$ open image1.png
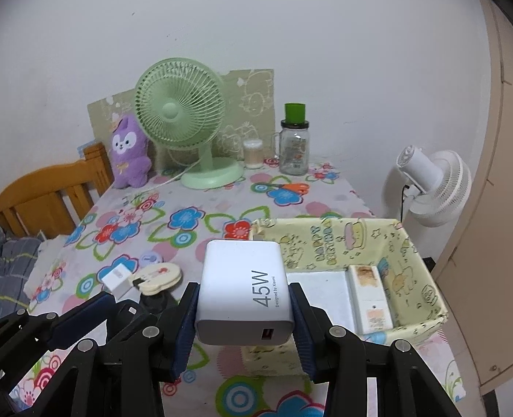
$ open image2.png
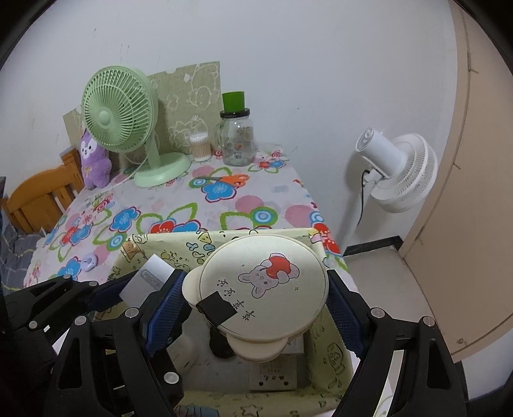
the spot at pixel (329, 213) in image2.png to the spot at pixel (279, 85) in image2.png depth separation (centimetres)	35.0
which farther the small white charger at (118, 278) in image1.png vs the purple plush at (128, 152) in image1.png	purple plush
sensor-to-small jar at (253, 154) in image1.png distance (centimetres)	61.7
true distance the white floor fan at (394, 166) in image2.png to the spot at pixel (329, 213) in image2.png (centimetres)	38.7
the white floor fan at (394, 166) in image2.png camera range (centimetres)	47.2
